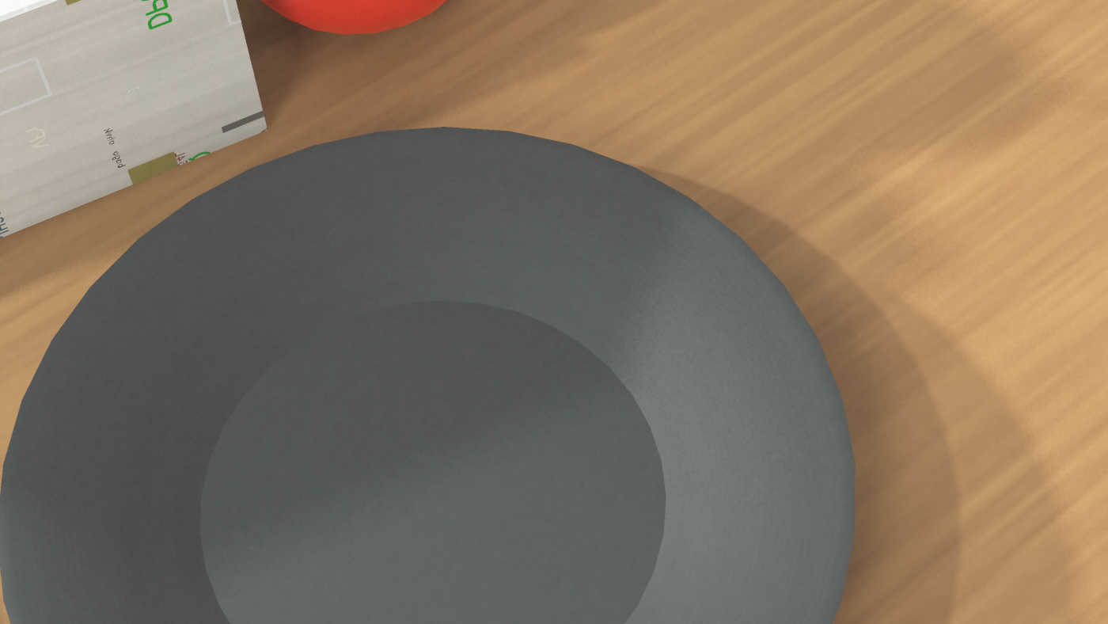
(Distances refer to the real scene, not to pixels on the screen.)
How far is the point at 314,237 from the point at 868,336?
128mm

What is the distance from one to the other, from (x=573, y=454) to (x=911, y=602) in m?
0.077

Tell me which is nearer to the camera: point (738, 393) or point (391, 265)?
point (738, 393)

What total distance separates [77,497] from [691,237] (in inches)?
5.64

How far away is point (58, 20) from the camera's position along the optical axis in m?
0.365

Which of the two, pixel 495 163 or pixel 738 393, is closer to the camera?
pixel 738 393

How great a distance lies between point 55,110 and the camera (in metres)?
0.385

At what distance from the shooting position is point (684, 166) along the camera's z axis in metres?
0.419

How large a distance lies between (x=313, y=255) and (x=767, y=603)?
0.130m

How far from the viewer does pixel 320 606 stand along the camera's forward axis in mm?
355

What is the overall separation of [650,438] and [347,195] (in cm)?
9.0

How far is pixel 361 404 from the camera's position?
38.0 centimetres

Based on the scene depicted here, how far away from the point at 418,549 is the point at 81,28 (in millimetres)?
132

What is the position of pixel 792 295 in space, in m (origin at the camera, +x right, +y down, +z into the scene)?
(0.055, -0.004, 0.399)

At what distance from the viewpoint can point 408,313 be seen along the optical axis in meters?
0.392

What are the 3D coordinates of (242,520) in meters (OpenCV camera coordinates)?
(-0.066, 0.044, 0.366)

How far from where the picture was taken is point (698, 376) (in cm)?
37.6

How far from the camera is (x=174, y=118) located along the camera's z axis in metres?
0.406

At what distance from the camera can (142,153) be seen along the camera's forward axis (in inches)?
16.12

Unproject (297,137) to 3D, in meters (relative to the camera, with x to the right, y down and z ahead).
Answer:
(-0.063, -0.043, 0.425)
